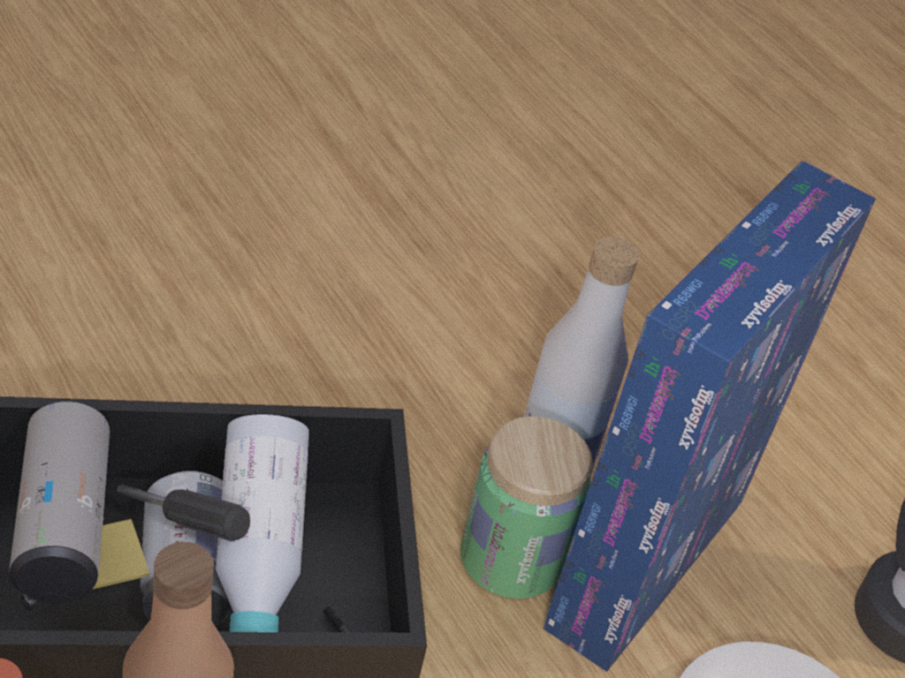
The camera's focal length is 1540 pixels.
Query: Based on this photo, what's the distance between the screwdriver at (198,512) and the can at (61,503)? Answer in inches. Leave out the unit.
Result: 3.3
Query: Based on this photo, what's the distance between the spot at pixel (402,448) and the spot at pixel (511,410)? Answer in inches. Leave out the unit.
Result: 6.7
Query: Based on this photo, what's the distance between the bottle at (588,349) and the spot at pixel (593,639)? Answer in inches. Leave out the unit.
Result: 7.7
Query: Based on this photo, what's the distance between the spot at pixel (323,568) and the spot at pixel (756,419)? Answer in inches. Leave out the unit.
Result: 12.4
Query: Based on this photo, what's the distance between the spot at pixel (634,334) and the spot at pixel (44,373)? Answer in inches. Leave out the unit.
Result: 19.0
